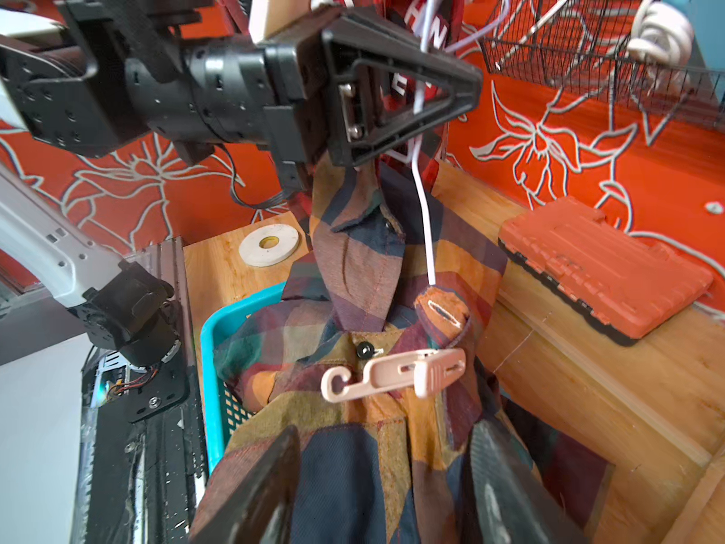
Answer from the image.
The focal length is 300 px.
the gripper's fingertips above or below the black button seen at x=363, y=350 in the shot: Below
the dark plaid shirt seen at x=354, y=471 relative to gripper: Left: 2 cm, then down: 6 cm, then forward: 3 cm
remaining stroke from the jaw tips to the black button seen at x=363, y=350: 11 cm
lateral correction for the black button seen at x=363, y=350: Left
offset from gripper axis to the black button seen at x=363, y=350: Left: 2 cm, then down: 6 cm
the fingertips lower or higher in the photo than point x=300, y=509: Higher
